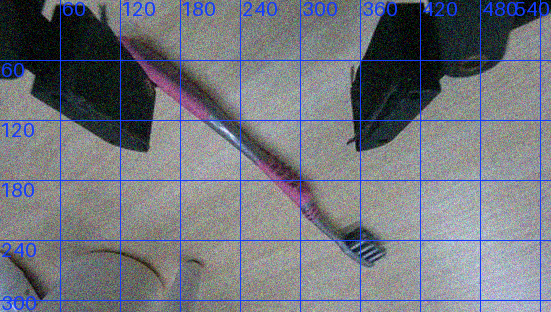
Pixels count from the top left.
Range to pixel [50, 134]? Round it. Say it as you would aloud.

Sixteen centimetres

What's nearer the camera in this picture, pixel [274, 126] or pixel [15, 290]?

Pixel [274, 126]

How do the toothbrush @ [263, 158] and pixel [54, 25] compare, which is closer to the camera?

Pixel [54, 25]

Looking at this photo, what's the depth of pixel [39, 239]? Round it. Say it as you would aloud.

Twenty-one centimetres

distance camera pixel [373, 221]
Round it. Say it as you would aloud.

Eighteen centimetres

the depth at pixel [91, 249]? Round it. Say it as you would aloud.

Twenty-two centimetres

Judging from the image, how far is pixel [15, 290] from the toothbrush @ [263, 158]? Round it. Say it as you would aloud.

Twenty-three centimetres

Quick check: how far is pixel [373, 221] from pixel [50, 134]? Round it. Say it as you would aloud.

Nineteen centimetres

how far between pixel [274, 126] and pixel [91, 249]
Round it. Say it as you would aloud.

Seventeen centimetres

